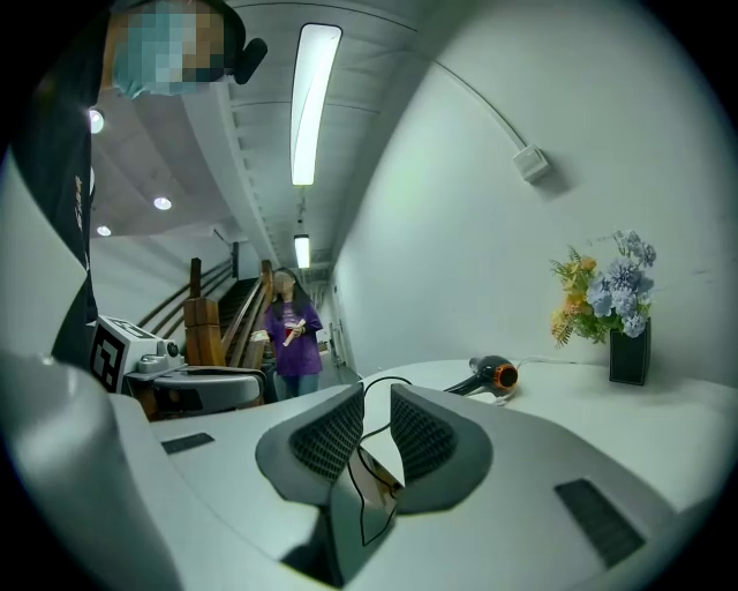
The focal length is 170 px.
What's the range from the camera to the spot at pixel (379, 252)? I need it in m. A rough figure will do. Format: JSON -> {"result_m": 1.5}
Could you estimate how far the spot at pixel (256, 178) is from the camera? I need it in m. A rough figure will do. Format: JSON -> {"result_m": 1.6}
Determine whether the spot at pixel (221, 274) is positioned at a distance of less than 8.4 meters from the camera. Format: JSON -> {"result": true}
hey which is further back, the spot at pixel (392, 324) or the spot at pixel (246, 222)
Format: JSON -> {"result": "spot at pixel (246, 222)"}
